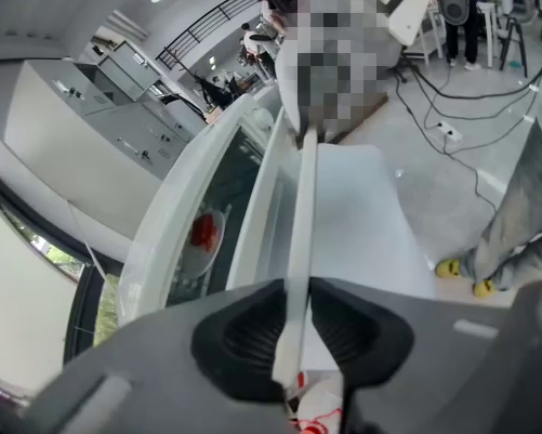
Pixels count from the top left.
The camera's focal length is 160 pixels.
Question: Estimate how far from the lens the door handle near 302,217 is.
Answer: Close to 12.1 cm.

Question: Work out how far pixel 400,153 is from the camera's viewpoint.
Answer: 93.7 cm or so.

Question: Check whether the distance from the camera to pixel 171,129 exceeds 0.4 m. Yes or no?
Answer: yes

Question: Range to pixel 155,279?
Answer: I'd estimate 12.7 cm.

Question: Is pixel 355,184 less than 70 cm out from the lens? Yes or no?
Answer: yes

